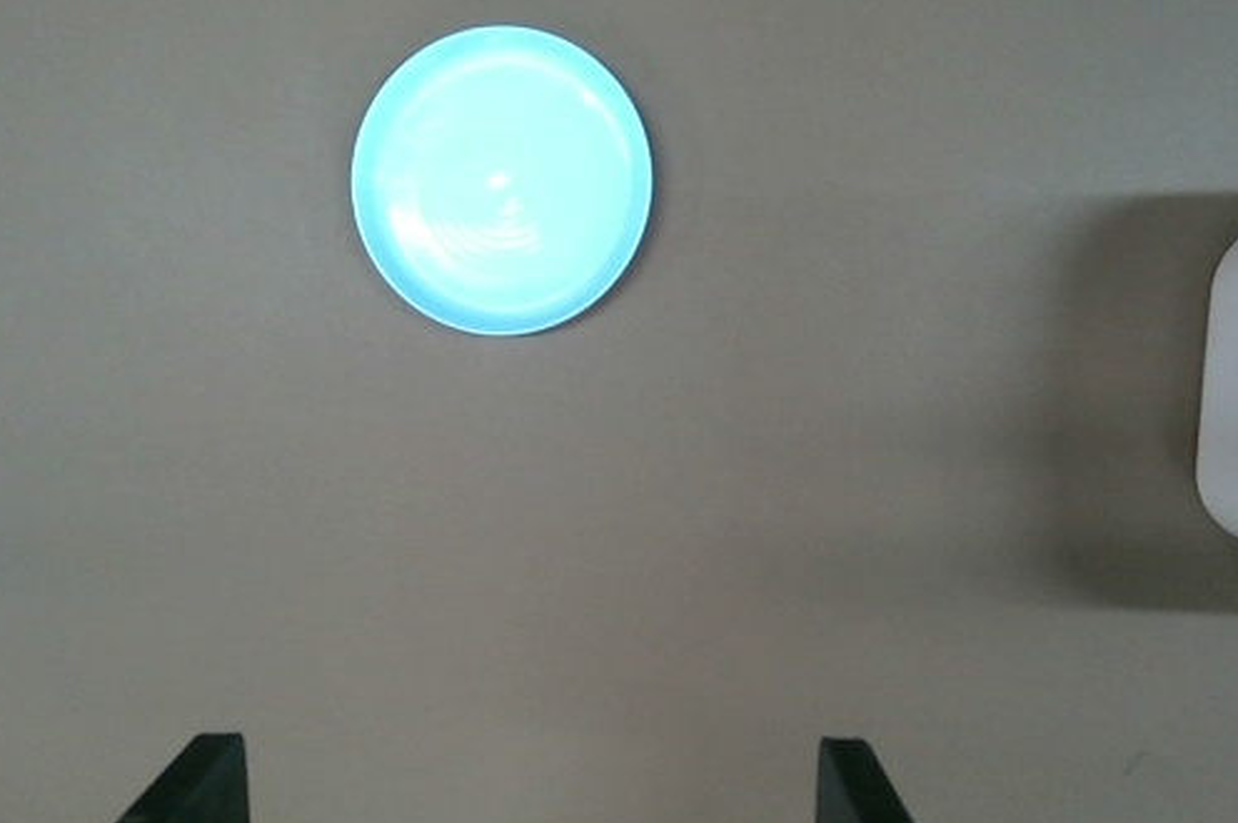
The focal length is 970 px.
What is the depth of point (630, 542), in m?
0.629
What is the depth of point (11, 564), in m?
0.663
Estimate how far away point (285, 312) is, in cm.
62.7
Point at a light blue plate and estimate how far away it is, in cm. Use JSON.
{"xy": [502, 153], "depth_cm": 59.8}
